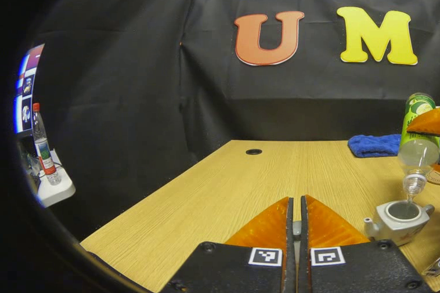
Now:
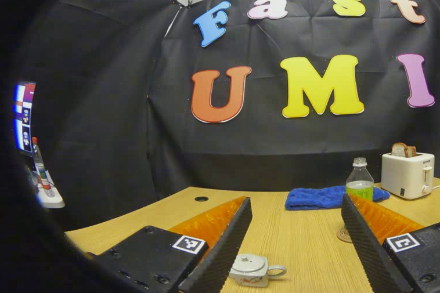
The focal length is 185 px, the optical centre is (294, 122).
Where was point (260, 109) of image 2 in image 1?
[316, 53]
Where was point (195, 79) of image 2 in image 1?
[239, 23]
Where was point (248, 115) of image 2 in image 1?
[303, 57]
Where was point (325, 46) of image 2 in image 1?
[379, 2]
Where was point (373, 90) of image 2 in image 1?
[424, 47]
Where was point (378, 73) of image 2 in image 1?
[428, 32]
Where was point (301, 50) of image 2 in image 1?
[356, 1]
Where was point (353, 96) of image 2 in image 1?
[408, 48]
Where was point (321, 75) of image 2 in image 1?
[378, 25]
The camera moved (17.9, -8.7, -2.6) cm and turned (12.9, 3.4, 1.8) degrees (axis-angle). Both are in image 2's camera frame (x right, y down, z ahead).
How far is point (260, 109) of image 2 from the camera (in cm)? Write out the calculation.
In image 1: (316, 53)
Lens distortion: too large to triangulate
Estimated depth: about 74.3 cm
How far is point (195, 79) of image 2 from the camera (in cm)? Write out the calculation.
In image 1: (239, 23)
Lens distortion: too large to triangulate
Estimated depth: about 79.6 cm
